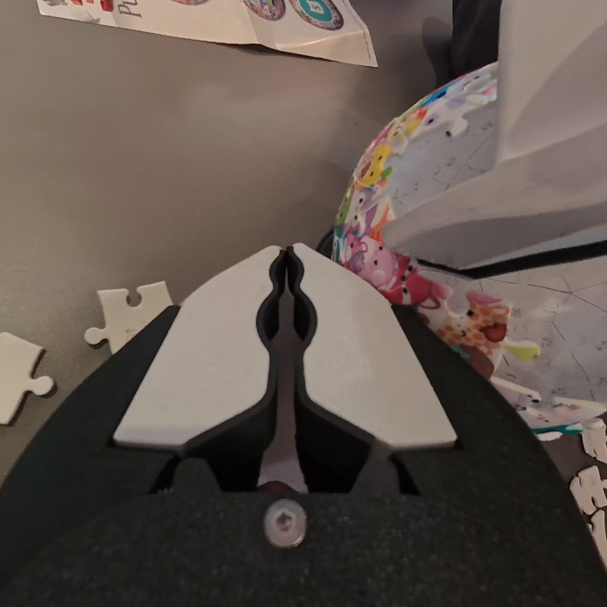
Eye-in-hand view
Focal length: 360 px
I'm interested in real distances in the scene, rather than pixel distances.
Pixel <215, 293> and pixel <529, 21> are 3.6 inches apart.
The camera is separated from pixel <146, 91> by 6.2 inches.
Pixel <383, 190> lies at roughly 4.4 inches from the camera.
Pixel <529, 21> lies at roughly 2.6 inches from the camera.
Between pixel <349, 414> and pixel <215, 293>, the one more in the foreground is pixel <349, 414>.
